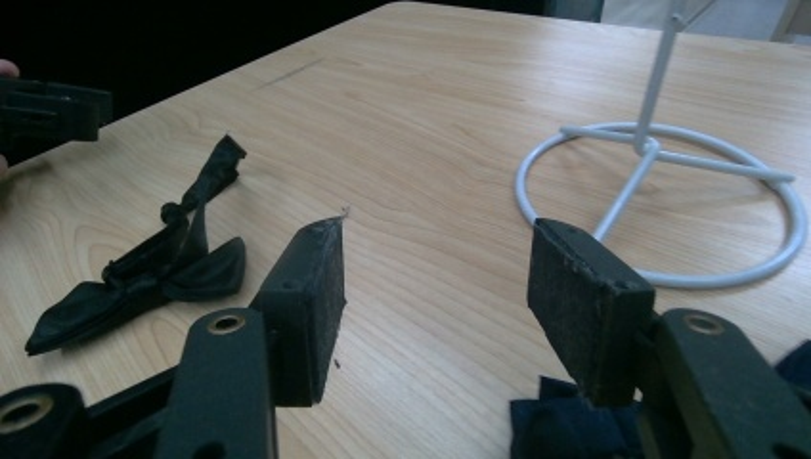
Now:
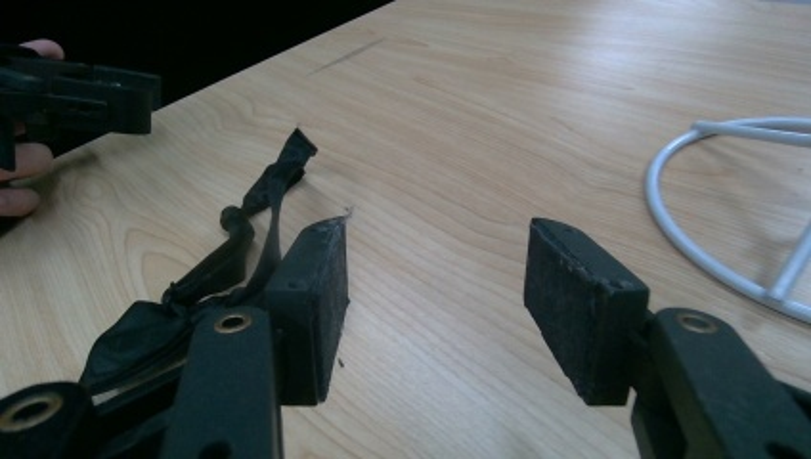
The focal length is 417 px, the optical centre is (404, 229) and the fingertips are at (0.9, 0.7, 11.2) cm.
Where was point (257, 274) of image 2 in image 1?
[181, 253]
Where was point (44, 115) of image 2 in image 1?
[0, 125]
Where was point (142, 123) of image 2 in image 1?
[89, 131]
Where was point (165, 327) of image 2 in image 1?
[104, 298]
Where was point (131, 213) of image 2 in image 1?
[81, 212]
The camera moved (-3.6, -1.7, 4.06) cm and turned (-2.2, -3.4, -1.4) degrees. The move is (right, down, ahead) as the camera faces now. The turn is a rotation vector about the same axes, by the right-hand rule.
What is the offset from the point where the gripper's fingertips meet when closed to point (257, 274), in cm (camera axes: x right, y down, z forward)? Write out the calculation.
Match in image 1: (181, 253)
Lens distortion: small
Without the rotation = (181, 253) rotated by (2.2, 3.4, 1.4) degrees = (212, 232)
Parallax in x = 212 - 257 = -45 px
Pixels from centre = 212 - 404 = -192 px
Depth = (focal length * move right - pixels from centre * move ahead) / parallax = (417 * (-3.6) - (-192) * 4.06) / (-45) = (-1501.2 - (-779.52)) / (-45) = -721.68 / (-45) = 16.0 cm
Right of the camera = (x - centre x) * depth / focal length = (257 - 404) * 16.0 / 417 = -5.6 cm
Down from the camera = (y - centre y) * depth / focal length = (274 - 229) * 16.0 / 417 = 1.7 cm
From the fingertips = (right, down, depth) - fingertips = (-5.6, 1.7, 16.0) - (0.9, 0.7, 11.2) = (-6.5, 1.0, 4.8) cm
Would the fingertips close on that exact spot? no
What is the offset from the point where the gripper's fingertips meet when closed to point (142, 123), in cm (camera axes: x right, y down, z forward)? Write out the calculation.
Match in image 1: (89, 131)
Lens distortion: small, but the point shifts too little to triangulate reliably
Estimated depth: about 21.6 cm
Right of the camera = (x - centre x) * depth / focal length = (142 - 404) * 21.6 / 417 = -13.6 cm
Down from the camera = (y - centre y) * depth / focal length = (123 - 229) * 21.6 / 417 = -5.5 cm
From the fingertips = (right, down, depth) - fingertips = (-13.6, -5.5, 21.6) - (0.9, 0.7, 11.2) = (-14.5, -6.2, 10.4) cm
Would the fingertips close on that exact spot? no
